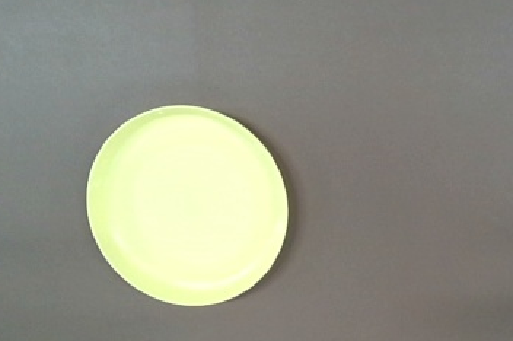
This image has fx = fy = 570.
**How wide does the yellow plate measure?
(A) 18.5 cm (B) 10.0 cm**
A

